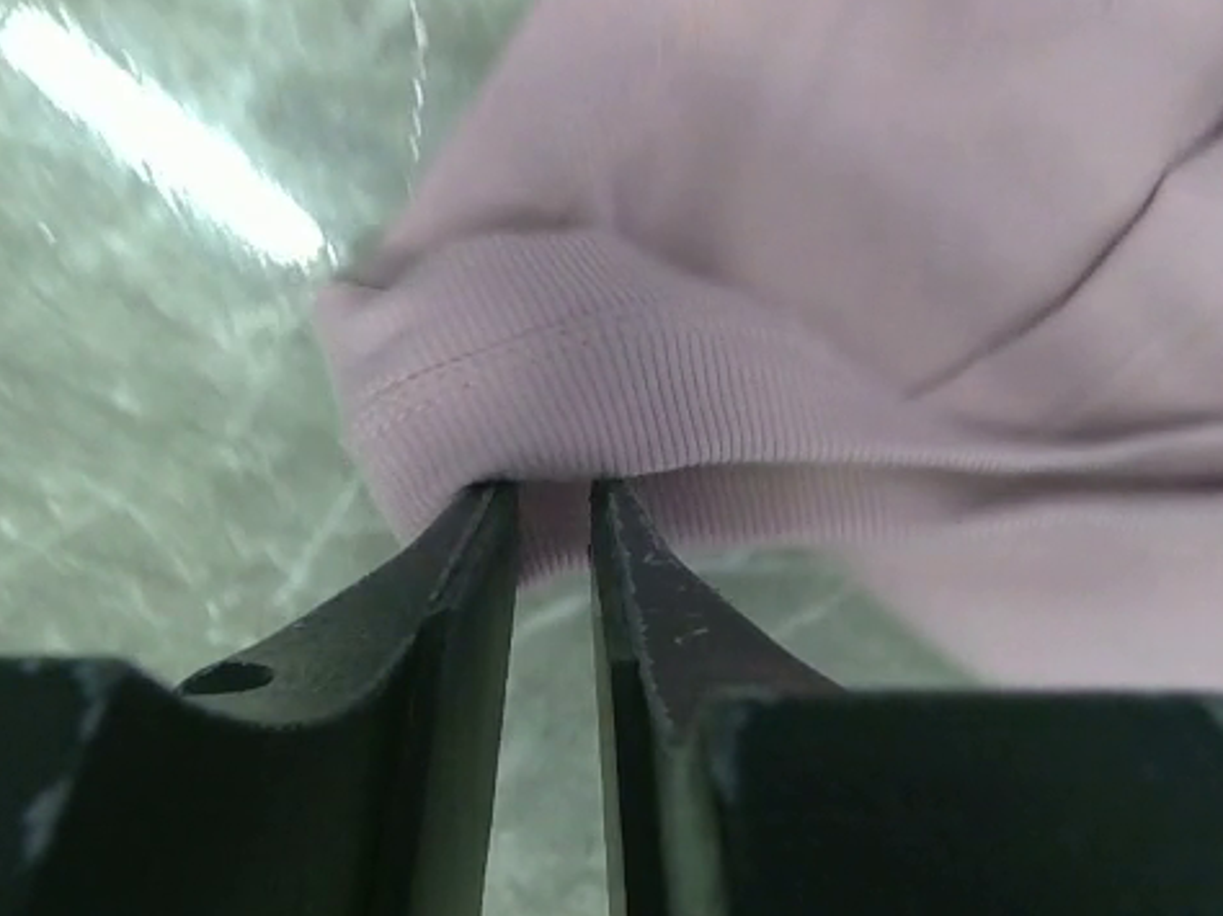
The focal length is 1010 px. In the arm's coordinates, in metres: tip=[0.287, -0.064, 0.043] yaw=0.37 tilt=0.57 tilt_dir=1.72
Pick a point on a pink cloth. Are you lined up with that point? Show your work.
Pink cloth: pixel (989, 272)
Going straight down, the gripper lands at: (548, 478)
Error right in the image ≈ 0.082 m
Error up in the image ≈ 0.025 m
Image right, in the arm's axes = (cos(yaw), sin(yaw)) = (cos(0.37), sin(0.37)) = (0.932, 0.362)
Image up, in the arm's axes = (-sin(yaw), cos(yaw)) = (-0.362, 0.932)
Move = error right × image right + error up × image up = 0.082 × (0.932, 0.362) + 0.025 × (-0.362, 0.932) = (0.067, 0.053) m
New position = tip + move = (0.287, -0.064) + (0.067, 0.053) = (0.354, -0.011) m
Length of the move = √(0.067² + 0.053²) = 0.085 m
Lined up (within 0.02 m)? 0.085 ≥ 0.02, so no
